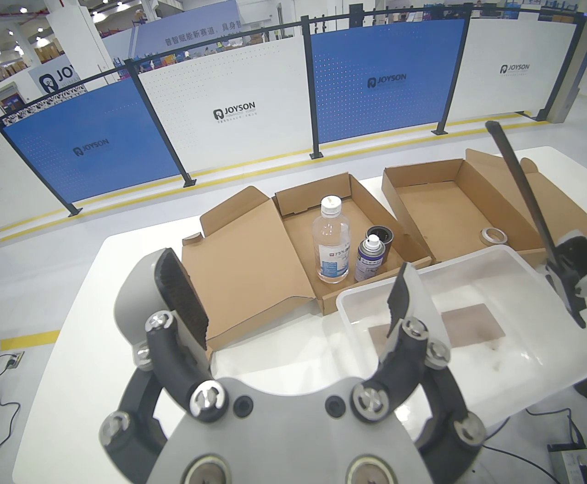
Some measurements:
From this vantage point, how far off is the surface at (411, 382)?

About 67 mm

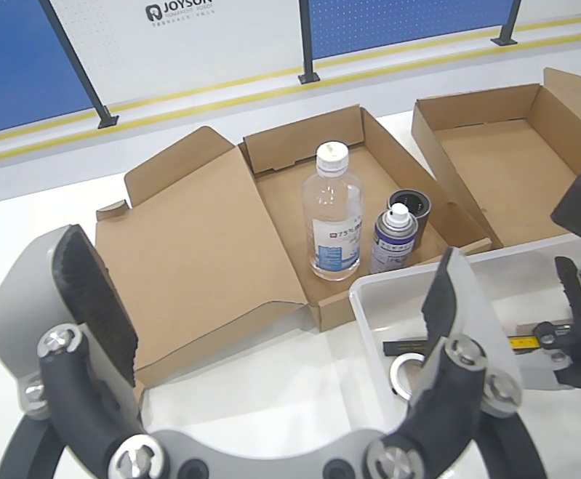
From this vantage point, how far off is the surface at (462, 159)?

About 571 mm

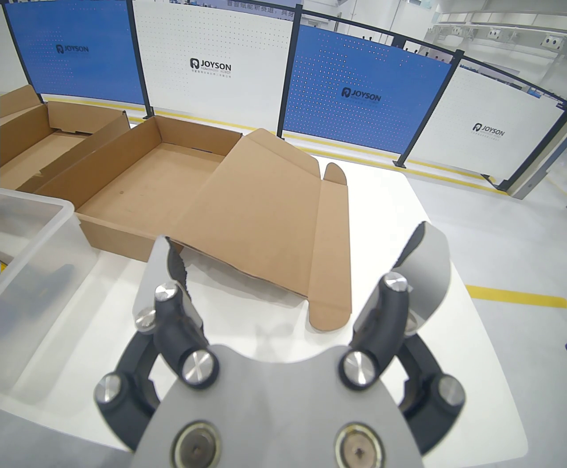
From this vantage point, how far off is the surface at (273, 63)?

About 1940 mm

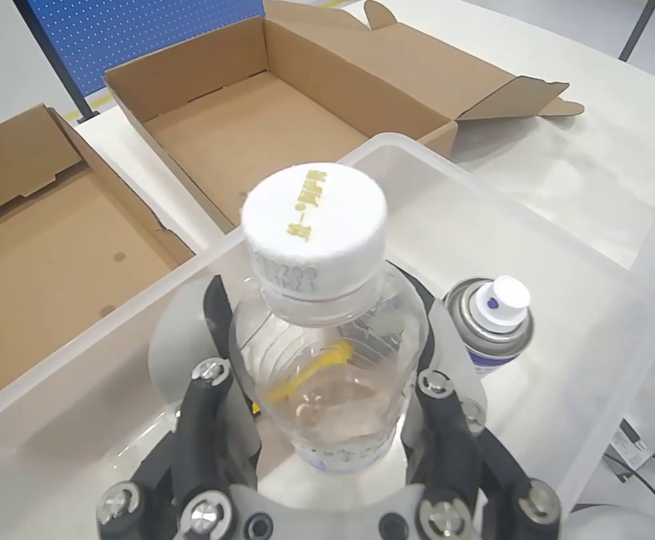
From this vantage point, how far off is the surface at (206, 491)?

About 62 mm

